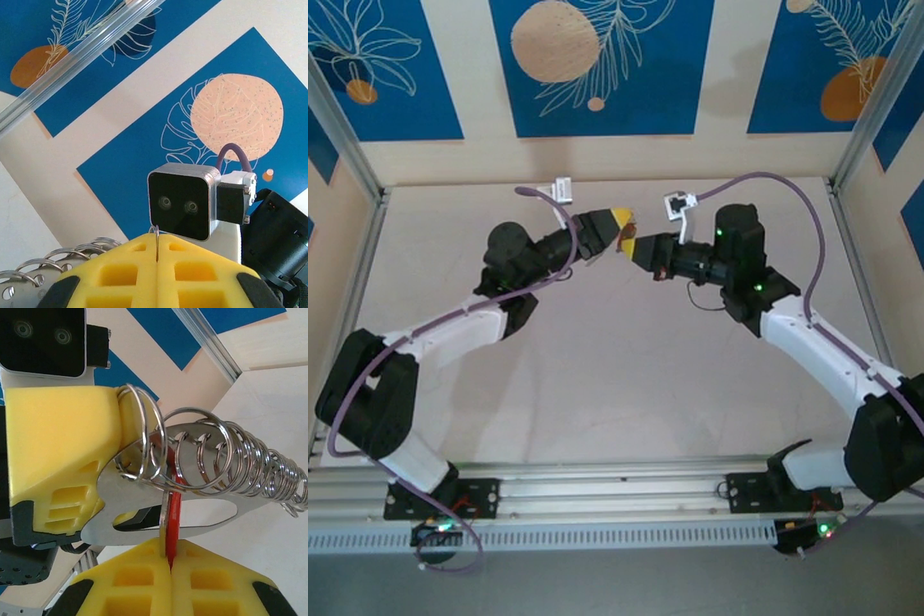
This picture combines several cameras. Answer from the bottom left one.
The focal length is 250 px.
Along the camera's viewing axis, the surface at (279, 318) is 20.9in out.
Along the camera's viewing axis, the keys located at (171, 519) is 3.1in out.
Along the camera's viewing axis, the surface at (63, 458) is 2.5in out.
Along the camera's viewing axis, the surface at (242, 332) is 25.4in out.
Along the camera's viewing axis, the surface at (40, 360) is 5.1in out.
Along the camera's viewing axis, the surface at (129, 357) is 27.2in out.
